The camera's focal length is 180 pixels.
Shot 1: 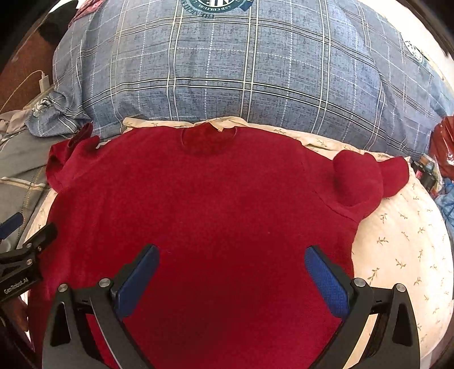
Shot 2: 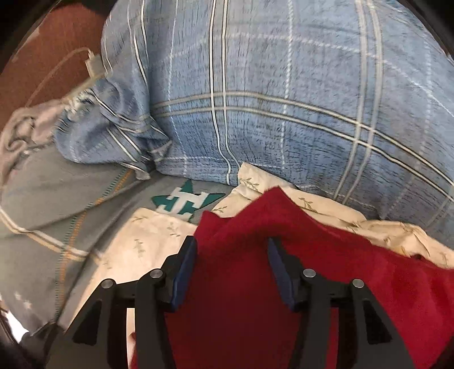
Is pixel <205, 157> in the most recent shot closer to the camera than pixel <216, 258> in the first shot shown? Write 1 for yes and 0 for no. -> 0
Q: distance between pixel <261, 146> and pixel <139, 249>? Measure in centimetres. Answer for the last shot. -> about 16.9 cm
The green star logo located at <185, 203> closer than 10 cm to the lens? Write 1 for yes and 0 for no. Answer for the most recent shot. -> 0
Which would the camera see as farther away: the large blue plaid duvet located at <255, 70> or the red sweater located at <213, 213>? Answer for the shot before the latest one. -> the large blue plaid duvet
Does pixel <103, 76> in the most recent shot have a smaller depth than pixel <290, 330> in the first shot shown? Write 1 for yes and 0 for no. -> 0
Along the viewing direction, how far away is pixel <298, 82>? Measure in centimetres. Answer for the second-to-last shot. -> about 26.6 cm
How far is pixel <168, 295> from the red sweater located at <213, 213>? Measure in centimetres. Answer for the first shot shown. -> about 8.9 cm
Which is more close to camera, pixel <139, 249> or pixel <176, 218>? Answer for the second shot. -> pixel <139, 249>
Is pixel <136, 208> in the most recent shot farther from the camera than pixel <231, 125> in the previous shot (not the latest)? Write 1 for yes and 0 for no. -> 0
